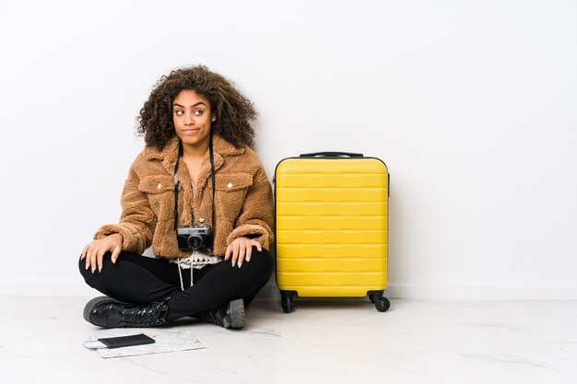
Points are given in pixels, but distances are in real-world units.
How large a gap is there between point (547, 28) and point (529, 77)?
0.63 ft

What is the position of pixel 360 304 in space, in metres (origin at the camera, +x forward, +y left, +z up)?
(2.58, -0.27, -0.41)

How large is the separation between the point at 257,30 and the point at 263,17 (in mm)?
54

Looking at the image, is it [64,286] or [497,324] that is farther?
[64,286]

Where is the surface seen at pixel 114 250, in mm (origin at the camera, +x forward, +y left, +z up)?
(2230, 553, -185)

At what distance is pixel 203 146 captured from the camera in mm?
2510

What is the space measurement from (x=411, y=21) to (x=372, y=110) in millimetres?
353

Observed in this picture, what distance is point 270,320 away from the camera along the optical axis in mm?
2336

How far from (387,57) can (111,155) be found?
3.62 ft

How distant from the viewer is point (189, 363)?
1816 mm

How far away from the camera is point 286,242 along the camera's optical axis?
8.06 feet

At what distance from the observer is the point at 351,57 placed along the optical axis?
2602 millimetres

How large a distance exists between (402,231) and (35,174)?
1418mm

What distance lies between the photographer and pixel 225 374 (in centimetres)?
172

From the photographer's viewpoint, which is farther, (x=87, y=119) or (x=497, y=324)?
(x=87, y=119)

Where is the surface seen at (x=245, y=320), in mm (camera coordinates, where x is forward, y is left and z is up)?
(2289, 140, -419)

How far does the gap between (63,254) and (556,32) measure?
2.04 meters

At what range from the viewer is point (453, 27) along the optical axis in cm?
258

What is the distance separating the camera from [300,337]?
2090 millimetres

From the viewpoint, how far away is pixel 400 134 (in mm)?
2623
